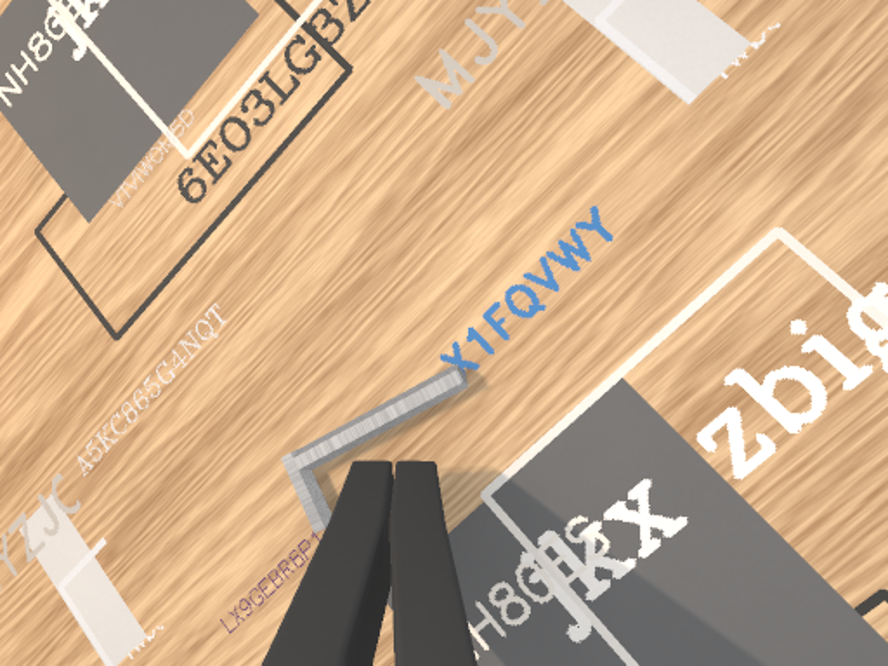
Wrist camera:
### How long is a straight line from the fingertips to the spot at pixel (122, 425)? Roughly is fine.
3in

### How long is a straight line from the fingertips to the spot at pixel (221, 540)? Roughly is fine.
2in

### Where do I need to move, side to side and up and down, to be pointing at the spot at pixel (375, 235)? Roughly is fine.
Left by 0in; up by 2in

